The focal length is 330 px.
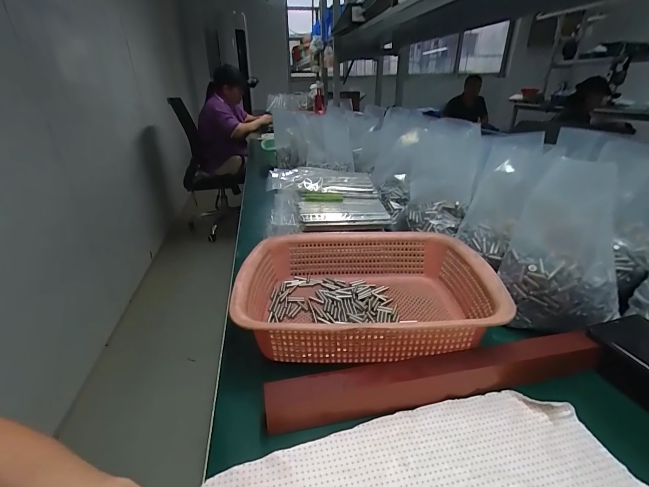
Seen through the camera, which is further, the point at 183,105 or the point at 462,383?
the point at 183,105

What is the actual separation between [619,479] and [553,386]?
131mm

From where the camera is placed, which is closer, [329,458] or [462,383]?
[329,458]

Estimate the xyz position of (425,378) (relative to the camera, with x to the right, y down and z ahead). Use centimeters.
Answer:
(9.5, 12.6, 30.4)

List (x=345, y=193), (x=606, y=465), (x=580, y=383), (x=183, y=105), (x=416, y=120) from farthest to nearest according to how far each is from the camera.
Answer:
(x=183, y=105), (x=416, y=120), (x=345, y=193), (x=580, y=383), (x=606, y=465)

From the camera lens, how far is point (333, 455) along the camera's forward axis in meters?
0.273

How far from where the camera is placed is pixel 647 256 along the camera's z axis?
1.349 ft

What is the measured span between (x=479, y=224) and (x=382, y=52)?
1.237m

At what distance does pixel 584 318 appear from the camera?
37.7cm

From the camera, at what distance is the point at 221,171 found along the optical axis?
7.237 feet

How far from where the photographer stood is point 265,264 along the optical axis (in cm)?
45.8

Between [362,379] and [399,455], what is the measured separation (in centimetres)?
6.6

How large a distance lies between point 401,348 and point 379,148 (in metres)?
0.621

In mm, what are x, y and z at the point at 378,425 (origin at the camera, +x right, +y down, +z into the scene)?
(49, 166, 298)

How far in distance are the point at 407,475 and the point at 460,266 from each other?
0.265 m

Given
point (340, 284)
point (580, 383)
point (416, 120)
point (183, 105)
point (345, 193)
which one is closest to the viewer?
point (580, 383)

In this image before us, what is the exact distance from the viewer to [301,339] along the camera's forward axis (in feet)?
1.080

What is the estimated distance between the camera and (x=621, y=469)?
26.3 centimetres

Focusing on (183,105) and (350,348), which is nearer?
(350,348)

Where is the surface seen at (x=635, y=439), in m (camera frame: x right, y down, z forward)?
(0.319, 0.202, 0.334)

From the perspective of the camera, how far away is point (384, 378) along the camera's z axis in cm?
30.0

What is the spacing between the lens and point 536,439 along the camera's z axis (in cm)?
28.8

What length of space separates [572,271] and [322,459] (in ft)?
1.122
